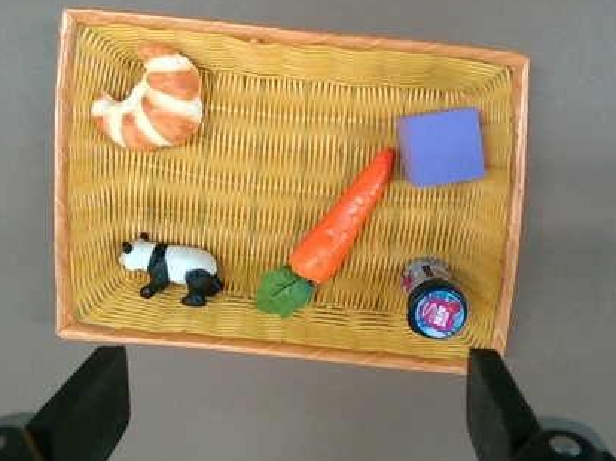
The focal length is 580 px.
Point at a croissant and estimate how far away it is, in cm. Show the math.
Location: (154, 98)
Opposite edges: (120, 146), (190, 61)
Size in pixels = √((190 − 120)² + (146 − 61)²) = 110 px
Physical size ≈ 9.7 cm
Distance from the camera = focal length × physical size / size in pixels = 580 × 9.7 / 110 = 51.1 cm
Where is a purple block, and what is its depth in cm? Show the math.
Location: (438, 146)
Opposite edges: (436, 112), (446, 184)
Size in pixels = √((446 − 436)² + (184 − 112)²) = 73 px
Physical size ≈ 6.1 cm
Distance from the camera = focal length × physical size / size in pixels = 580 × 6.1 / 73 = 48.5 cm
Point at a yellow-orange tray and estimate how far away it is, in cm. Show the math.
Location: (298, 347)
Opposite edges: (53, 171), (522, 215)
Size in pixels = √((522 − 53)² + (215 − 171)²) = 471 px
Physical size ≈ 40.0 cm
Distance from the camera = focal length × physical size / size in pixels = 580 × 40.0 / 471 = 49.3 cm
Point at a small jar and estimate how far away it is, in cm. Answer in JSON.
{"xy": [435, 301], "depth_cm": 47.3}
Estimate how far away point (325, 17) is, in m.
0.540
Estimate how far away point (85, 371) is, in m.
0.133
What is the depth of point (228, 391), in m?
0.574
